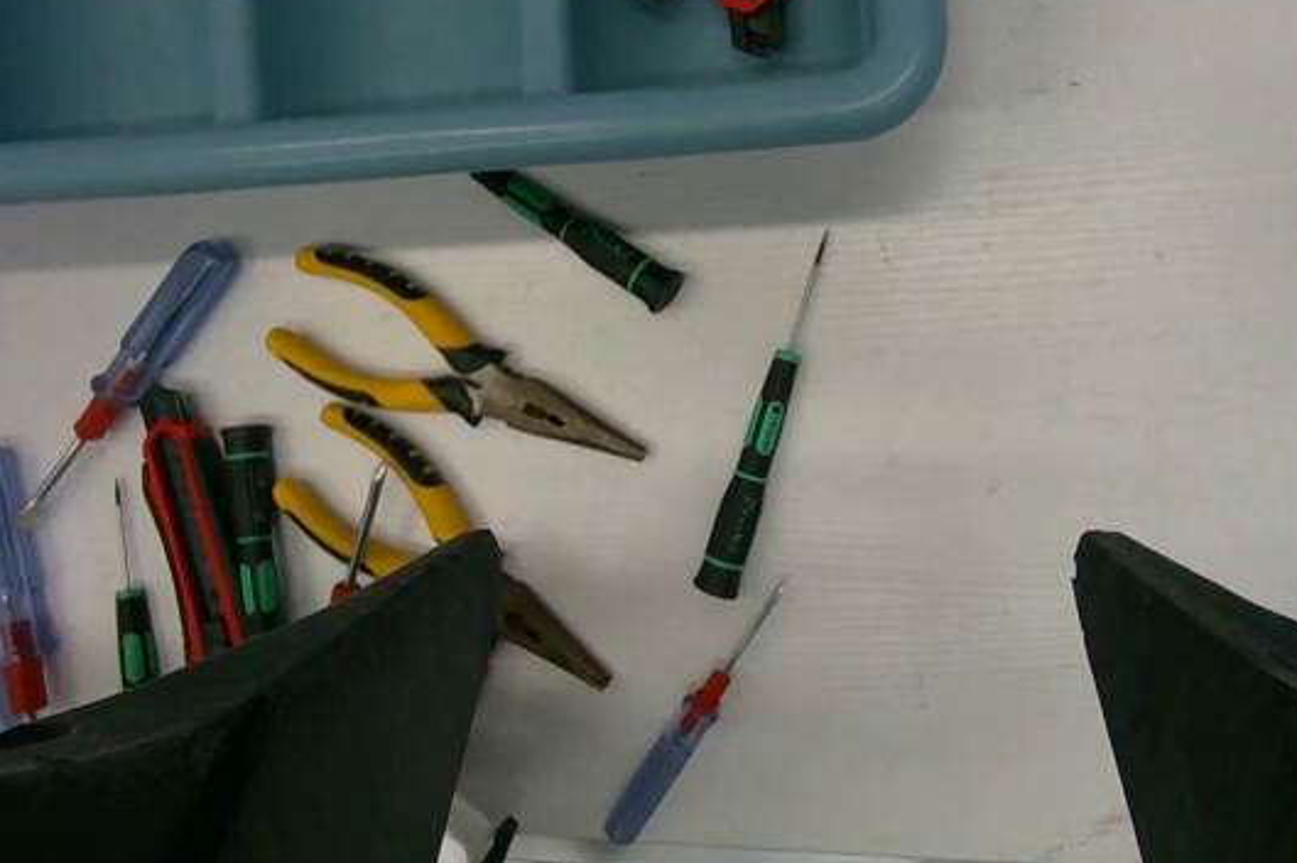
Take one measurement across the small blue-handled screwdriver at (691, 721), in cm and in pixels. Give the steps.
Actual span ≈ 12.4 cm
Opposite edges: (612, 840), (783, 586)
Span in pixels = sqrt((783 - 612)^2 + (840 - 586)^2) = 306 px
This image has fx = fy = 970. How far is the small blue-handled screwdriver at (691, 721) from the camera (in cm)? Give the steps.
Depth = focal length * actual span / span in pixels = 970 * 12.4 / 306 = 39.3 cm
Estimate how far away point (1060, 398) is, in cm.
35.9
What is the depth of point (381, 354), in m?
0.400
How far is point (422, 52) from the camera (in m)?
0.380
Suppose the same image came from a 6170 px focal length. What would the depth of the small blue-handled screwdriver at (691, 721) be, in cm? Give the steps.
Depth = focal length * actual span / span in pixels = 6170 * 12.4 / 306 = 250.0 cm
